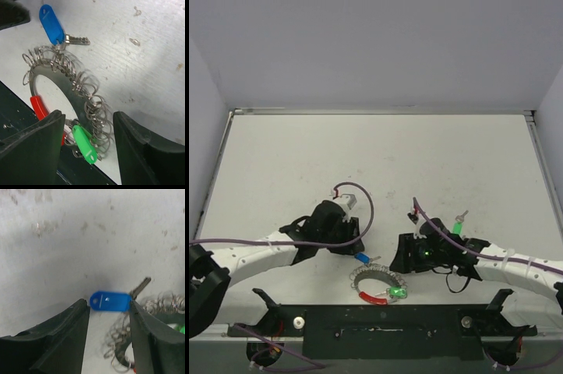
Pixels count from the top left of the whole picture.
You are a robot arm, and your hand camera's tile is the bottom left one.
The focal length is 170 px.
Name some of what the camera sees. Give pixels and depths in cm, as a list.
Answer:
- blue key [111,301]: 17.7 cm

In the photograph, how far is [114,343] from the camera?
0.199 m

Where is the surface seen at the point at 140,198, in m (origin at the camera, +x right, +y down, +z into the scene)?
(0.049, -0.084, 0.165)

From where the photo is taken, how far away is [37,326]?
91mm

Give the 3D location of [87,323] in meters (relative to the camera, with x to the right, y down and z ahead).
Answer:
(-0.004, 0.036, 0.143)

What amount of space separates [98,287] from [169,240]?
0.337 ft

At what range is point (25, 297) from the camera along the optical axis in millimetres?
155

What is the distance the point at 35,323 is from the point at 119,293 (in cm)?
8.8

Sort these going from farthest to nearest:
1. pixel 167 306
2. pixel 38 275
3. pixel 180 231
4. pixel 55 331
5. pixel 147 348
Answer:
1. pixel 167 306
2. pixel 180 231
3. pixel 38 275
4. pixel 55 331
5. pixel 147 348

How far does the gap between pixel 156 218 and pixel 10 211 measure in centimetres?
13.9

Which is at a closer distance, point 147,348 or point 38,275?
point 147,348

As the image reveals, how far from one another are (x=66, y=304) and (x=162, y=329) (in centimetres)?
10.9

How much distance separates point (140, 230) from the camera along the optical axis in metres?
0.173

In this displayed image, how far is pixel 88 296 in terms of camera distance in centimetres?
17.4

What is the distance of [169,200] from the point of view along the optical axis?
0.176m

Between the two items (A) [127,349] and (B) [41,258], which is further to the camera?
(A) [127,349]

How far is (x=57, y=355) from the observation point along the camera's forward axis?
7.4 centimetres

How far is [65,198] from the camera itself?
0.145 meters
